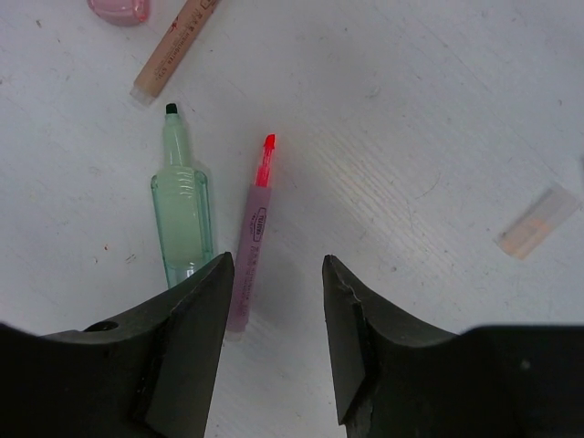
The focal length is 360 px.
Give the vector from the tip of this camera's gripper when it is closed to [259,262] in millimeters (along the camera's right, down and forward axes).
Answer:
(-11, 3, 37)

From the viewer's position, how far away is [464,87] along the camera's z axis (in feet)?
0.572

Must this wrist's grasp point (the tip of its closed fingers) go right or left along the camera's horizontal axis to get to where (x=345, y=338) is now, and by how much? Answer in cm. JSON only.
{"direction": "right", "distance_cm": 2.0}

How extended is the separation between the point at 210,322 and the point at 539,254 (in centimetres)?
17.0

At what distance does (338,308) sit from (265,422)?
0.128 meters

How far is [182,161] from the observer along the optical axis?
0.173 m

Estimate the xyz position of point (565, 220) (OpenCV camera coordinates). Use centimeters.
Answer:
(13.9, -0.2, 18.0)

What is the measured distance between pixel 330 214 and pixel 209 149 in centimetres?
7.0

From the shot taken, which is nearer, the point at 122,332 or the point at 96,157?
the point at 122,332

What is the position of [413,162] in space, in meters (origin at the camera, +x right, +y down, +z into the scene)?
(0.061, -0.031, 0.179)

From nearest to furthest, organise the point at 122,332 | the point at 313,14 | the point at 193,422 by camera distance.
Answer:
the point at 122,332
the point at 193,422
the point at 313,14

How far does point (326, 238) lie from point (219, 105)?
0.282 ft

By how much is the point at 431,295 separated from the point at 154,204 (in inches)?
5.81

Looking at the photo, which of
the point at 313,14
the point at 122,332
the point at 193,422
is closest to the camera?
the point at 122,332

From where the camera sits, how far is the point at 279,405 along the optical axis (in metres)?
0.195

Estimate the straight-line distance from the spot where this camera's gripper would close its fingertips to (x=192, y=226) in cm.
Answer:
5.0

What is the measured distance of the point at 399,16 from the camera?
171 millimetres

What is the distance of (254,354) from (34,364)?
16.1cm

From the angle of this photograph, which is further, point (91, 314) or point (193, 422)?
point (91, 314)

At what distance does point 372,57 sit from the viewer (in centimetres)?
17.4

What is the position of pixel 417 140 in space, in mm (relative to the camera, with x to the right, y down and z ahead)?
(62, -42, 178)

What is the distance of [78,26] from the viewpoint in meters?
0.175

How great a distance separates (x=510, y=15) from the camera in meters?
0.170

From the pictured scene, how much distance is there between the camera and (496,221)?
0.181 meters

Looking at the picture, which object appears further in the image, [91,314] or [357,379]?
[91,314]

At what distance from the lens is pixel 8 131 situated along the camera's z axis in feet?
0.596

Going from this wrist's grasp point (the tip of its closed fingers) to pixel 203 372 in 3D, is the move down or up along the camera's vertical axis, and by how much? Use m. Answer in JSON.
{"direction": "down", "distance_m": 0.026}
